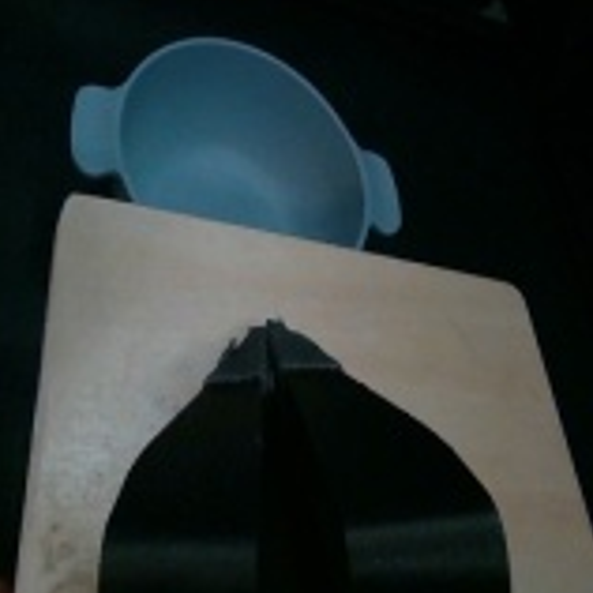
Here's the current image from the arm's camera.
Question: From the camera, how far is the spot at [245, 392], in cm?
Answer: Around 10.7 cm.

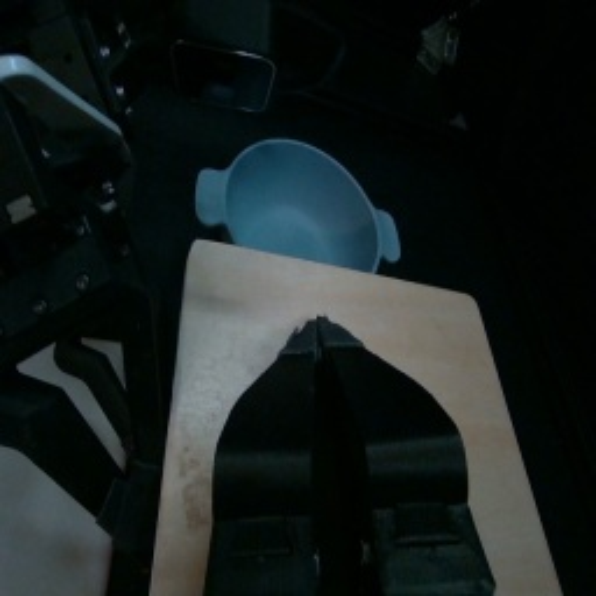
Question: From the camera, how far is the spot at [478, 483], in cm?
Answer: Around 14.9 cm.

